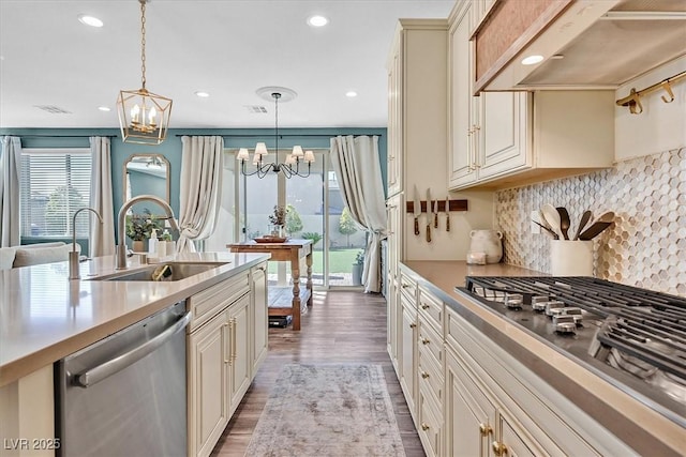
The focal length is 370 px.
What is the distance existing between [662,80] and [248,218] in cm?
571

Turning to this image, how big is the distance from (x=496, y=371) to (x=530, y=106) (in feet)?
3.57

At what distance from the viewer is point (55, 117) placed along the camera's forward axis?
214 inches

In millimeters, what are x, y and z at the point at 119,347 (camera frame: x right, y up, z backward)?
(-633, -337, -1040)

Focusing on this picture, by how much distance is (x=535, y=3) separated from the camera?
1030 mm

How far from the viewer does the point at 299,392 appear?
2.54 metres

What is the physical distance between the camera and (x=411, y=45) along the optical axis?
8.01ft

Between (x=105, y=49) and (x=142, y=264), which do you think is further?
(x=105, y=49)

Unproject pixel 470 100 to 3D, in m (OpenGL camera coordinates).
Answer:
(0.72, 0.73, -2.08)

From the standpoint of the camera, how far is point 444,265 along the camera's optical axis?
2186 millimetres

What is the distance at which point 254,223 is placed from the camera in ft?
20.5

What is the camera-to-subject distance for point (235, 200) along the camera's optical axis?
625cm

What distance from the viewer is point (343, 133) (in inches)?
240

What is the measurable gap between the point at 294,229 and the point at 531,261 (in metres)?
4.59

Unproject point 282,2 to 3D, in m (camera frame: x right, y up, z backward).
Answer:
(-0.43, 1.60, -2.60)

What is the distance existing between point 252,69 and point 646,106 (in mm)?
3332

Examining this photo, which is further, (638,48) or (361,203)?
(361,203)

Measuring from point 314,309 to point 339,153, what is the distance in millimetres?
2582

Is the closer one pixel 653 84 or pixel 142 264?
pixel 653 84

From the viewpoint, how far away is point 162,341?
4.00 feet

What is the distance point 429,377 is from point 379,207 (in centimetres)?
446

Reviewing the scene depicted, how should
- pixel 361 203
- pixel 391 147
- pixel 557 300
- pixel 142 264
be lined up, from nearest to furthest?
pixel 557 300
pixel 142 264
pixel 391 147
pixel 361 203

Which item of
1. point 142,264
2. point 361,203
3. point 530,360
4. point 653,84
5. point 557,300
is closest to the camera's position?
point 530,360
